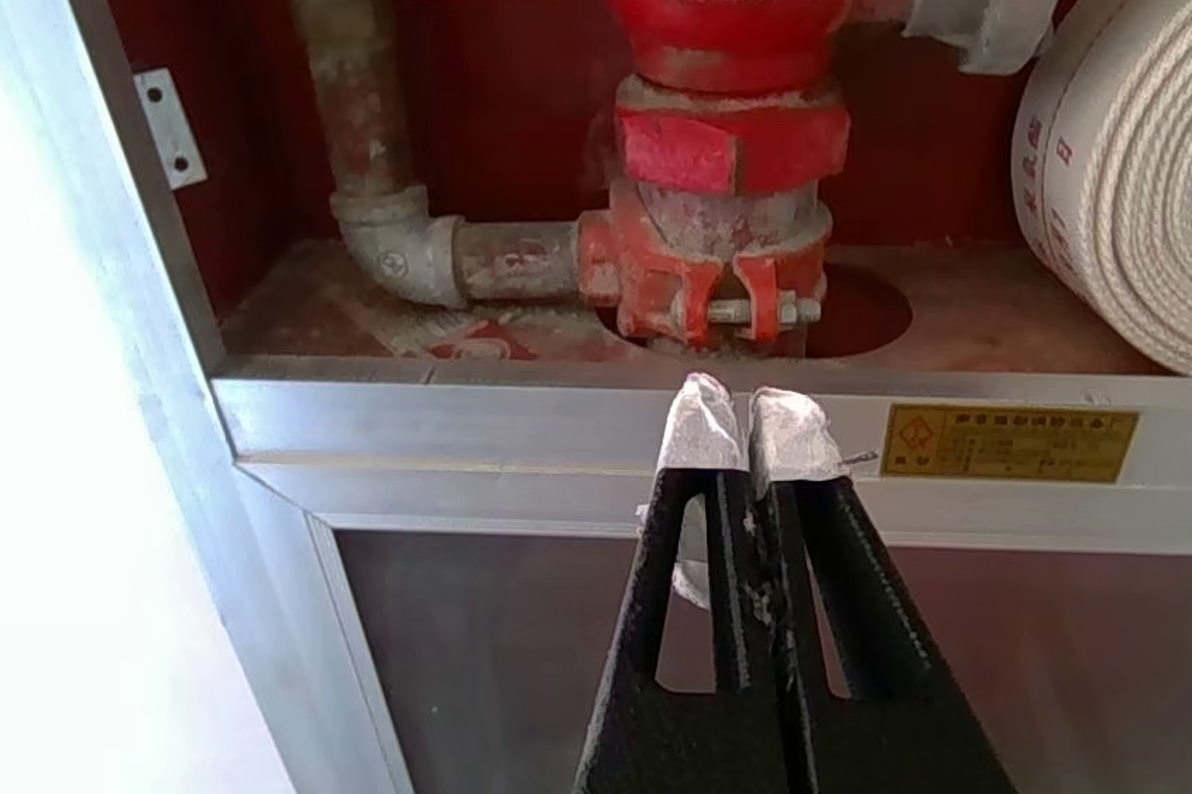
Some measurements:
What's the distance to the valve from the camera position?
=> 33.1cm
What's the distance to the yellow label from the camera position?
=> 34.6cm
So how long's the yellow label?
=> 9.3cm
